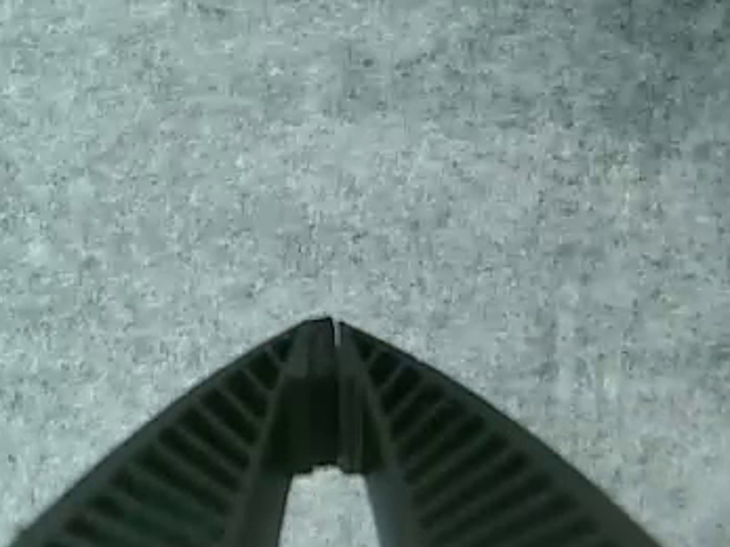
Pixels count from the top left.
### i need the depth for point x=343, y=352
5 in.

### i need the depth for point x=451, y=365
10 in.

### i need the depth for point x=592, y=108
9 in.

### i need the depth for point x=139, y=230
10 in.

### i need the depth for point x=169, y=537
4 in.

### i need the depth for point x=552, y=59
9 in.

